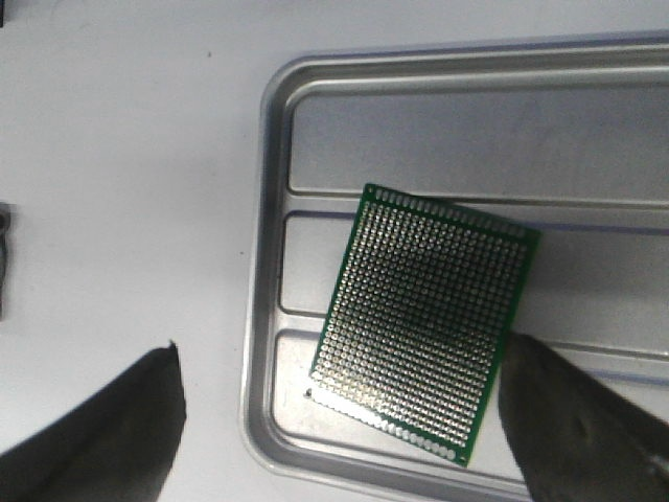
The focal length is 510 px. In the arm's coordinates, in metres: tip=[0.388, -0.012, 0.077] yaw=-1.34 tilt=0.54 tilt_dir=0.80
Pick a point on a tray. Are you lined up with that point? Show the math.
Tray: pixel (547, 138)
Where the gripper would land: (401, 345)
Error right in the picture ~ 0.050 m
Error up in the picture ~ 0.067 m
Picture right, in the arm's axes = (cos(yaw), sin(yaw)) = (cos(-1.34), sin(-1.34)) = (0.229, -0.973)
Picture up, in the arm's axes = (-sin(yaw), cos(yaw)) = (0.973, 0.229)
Move = error right * picture right + error up * picture up = 0.050 * (0.229, -0.973) + 0.067 * (0.973, 0.229) = (0.077, -0.033) m
Goal = tip + move = (0.388, -0.012) + (0.077, -0.033) = (0.465, -0.045) m
Length of the move = sqrt(0.077**2 + (-0.033)**2) = 0.084 m
Lined up (within 0.02 m)? 0.084 >= 0.02, so no
